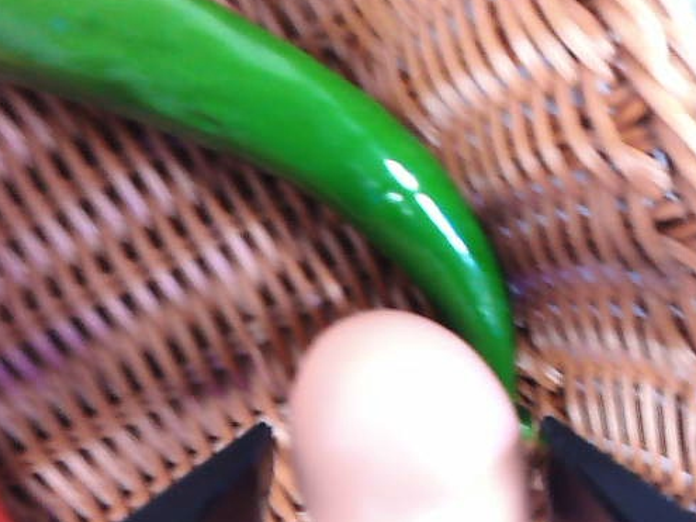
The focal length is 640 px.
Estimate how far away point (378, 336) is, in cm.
11.8
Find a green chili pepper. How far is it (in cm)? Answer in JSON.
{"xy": [269, 107], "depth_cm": 10.6}
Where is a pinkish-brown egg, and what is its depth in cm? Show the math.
Pixel: (408, 460)
Opposite edges: (301, 488), (523, 444)
Span in the image = √((523 - 301)² + (488 - 444)²) = 226 px
Real span ≈ 4.2 cm
Depth = focal length × real span / span in the image = 640 × 4.2 / 226 = 11.9 cm
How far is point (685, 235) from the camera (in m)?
0.11
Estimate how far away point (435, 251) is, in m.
0.12
